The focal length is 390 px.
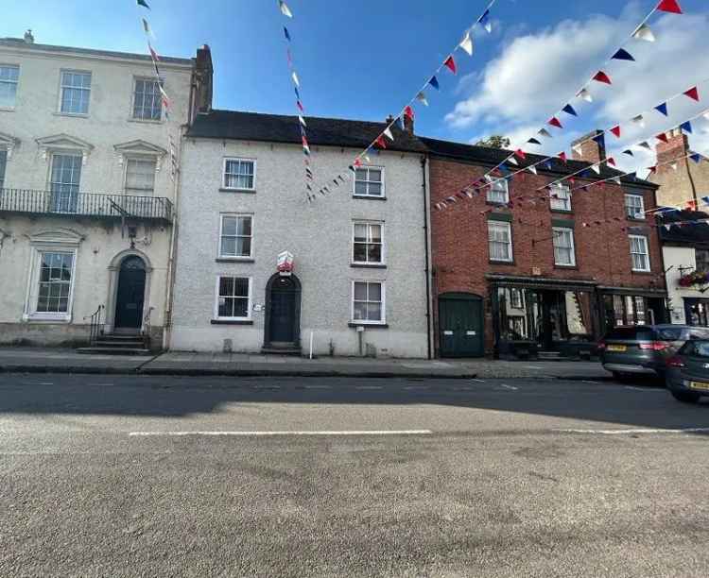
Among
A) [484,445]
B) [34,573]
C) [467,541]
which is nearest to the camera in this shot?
[34,573]

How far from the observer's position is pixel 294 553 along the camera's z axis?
8.32ft

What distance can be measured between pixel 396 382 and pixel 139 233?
38.8 ft

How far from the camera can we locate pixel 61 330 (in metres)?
14.8

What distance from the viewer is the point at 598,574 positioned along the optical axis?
2422 mm

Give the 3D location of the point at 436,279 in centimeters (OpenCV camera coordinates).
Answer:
(362, -44, 1723)

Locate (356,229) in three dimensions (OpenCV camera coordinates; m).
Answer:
(0.10, -2.61, 17.22)

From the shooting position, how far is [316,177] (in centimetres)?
1705

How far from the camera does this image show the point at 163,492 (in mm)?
3342

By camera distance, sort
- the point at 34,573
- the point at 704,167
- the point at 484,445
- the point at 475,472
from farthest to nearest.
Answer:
the point at 704,167, the point at 484,445, the point at 475,472, the point at 34,573

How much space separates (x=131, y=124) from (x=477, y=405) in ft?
56.5

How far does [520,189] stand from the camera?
19.3m

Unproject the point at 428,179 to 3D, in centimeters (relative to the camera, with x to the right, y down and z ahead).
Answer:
(344, -507, 1808)

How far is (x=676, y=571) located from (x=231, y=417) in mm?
5258

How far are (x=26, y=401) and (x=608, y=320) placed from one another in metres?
21.9

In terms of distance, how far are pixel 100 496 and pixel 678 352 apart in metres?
11.1

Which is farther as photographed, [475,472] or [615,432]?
[615,432]

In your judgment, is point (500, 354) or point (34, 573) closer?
point (34, 573)

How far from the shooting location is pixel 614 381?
503 inches

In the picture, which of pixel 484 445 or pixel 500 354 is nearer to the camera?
pixel 484 445

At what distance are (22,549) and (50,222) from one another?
16.6 meters

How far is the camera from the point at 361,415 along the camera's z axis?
21.4ft

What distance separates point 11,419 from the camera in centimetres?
541
